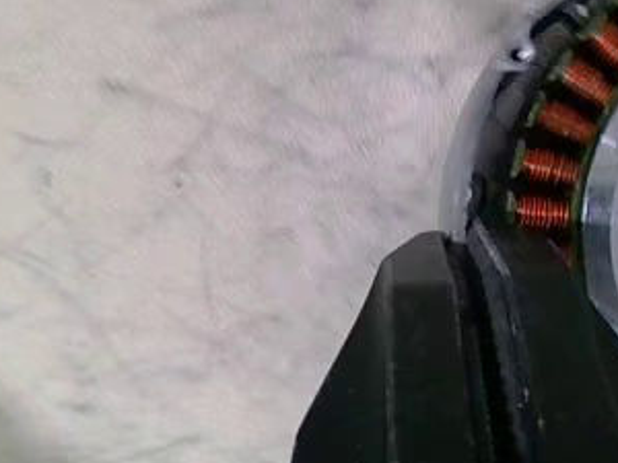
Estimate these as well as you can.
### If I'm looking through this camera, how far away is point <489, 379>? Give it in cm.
7cm

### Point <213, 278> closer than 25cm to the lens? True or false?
true

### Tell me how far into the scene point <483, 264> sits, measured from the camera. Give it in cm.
8cm

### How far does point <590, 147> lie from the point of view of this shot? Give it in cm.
10cm

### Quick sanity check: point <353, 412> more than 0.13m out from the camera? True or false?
false

